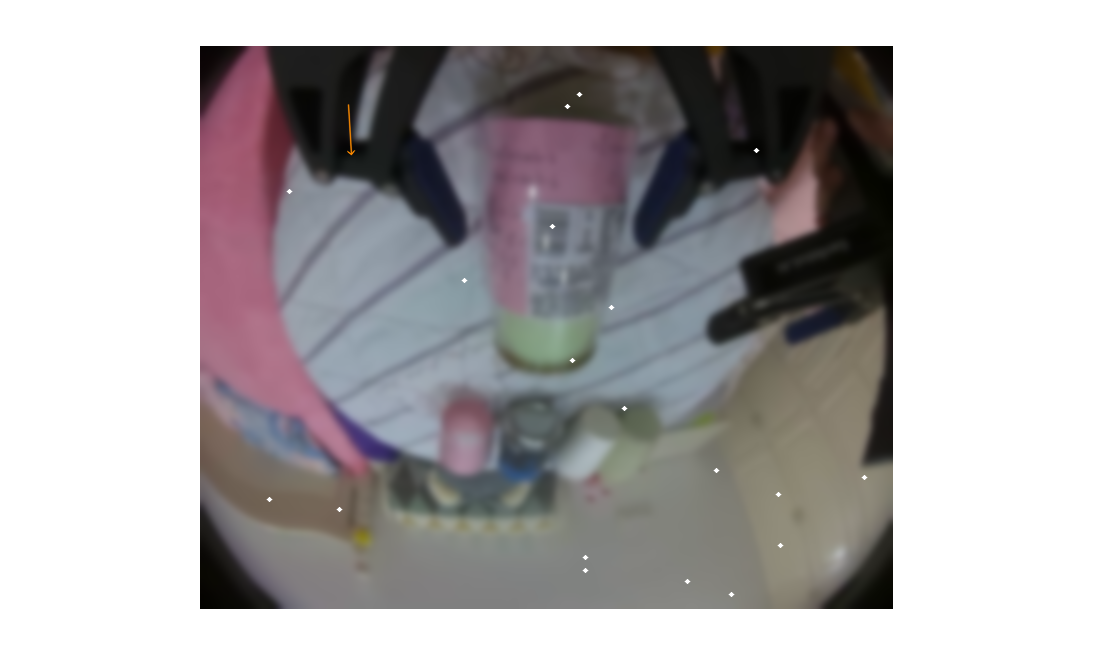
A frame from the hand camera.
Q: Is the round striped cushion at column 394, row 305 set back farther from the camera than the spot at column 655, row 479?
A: no
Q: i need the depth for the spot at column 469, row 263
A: 16.3 cm
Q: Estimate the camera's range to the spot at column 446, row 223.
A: 9.0 cm
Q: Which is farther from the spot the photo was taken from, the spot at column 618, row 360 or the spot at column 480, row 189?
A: the spot at column 618, row 360
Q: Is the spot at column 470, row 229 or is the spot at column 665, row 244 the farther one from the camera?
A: the spot at column 665, row 244
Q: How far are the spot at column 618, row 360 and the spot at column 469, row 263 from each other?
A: 16.4 cm
